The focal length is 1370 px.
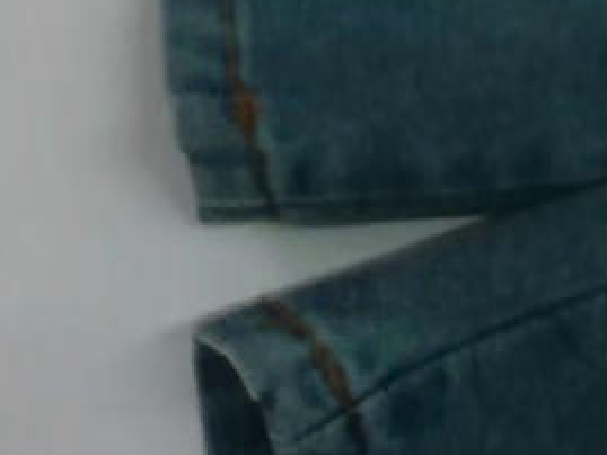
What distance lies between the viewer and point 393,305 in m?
0.228

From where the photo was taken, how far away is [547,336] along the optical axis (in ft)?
0.731

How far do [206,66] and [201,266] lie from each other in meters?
0.040

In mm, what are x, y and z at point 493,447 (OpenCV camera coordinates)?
(31, 36, 222)

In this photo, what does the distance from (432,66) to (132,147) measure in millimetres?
60

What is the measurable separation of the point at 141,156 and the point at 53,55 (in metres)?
0.029

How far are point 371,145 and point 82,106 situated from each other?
0.060 m

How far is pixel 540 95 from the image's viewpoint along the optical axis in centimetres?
25.0

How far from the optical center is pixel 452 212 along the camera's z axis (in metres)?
0.254

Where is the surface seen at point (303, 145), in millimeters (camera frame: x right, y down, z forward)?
(0, -15, 255)

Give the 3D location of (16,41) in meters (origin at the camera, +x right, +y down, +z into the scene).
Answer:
(-0.058, -0.037, 0.278)

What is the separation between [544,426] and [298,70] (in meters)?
0.085

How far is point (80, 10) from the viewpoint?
28.0 centimetres

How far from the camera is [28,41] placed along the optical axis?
10.94 inches

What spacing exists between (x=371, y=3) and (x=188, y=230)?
0.058 m

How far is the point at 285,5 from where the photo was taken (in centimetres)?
27.3

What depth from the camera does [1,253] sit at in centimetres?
26.3

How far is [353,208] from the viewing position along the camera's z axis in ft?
0.832
